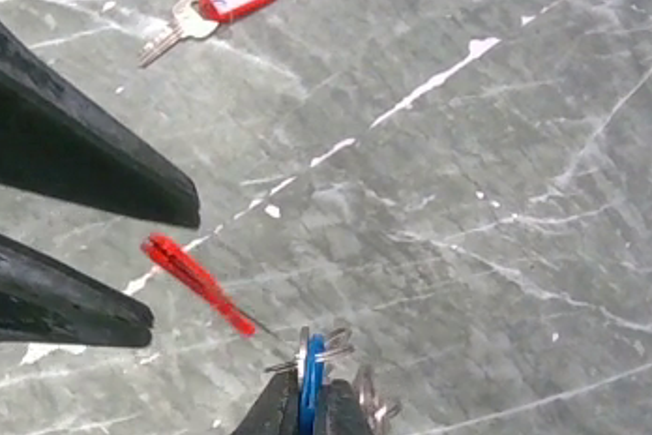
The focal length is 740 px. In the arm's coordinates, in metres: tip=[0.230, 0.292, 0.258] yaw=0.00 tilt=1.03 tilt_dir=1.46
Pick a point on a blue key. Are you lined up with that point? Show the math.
Blue key: pixel (313, 370)
Going straight down, the gripper lands at: (257, 394)
Offset right in the picture ≈ -0.004 m
Offset up in the picture ≈ 0.001 m
Picture right, in the arm's axes = (cos(yaw), sin(yaw)) = (cos(0.00), sin(0.00)) = (1.000, 0.000)
Picture up, in the arm's axes = (-sin(yaw), cos(yaw)) = (0.000, 1.000)
Move = offset right * picture right + offset up * picture up = -0.004 * (1.000, 0.000) + 0.001 * (0.000, 1.000) = (-0.004, 0.001) m
New position = tip + move = (0.230, 0.292) + (-0.004, 0.001) = (0.226, 0.293) m
Length of the move = sqrt((-0.004)^2 + 0.001^2) = 0.004 m
Lined up (within 0.02 m)? 0.004 < 0.02, so yes
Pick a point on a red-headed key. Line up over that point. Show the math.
Red-headed key: pixel (214, 8)
Going straight down, the gripper lands at: (257, 394)
Offset right in the picture ≈ -0.028 m
Offset up in the picture ≈ 0.212 m
Picture right, in the arm's axes = (cos(yaw), sin(yaw)) = (cos(0.00), sin(0.00)) = (1.000, 0.000)
Picture up, in the arm's axes = (-sin(yaw), cos(yaw)) = (0.000, 1.000)
Move = offset right * picture right + offset up * picture up = -0.028 * (1.000, 0.000) + 0.212 * (0.000, 1.000) = (-0.028, 0.212) m
New position = tip + move = (0.230, 0.292) + (-0.028, 0.212) = (0.202, 0.504) m
Length of the move = sqrt((-0.028)^2 + 0.212^2) = 0.214 m
Lined up before the move (within 0.02 m)? 0.214 >= 0.02, so no
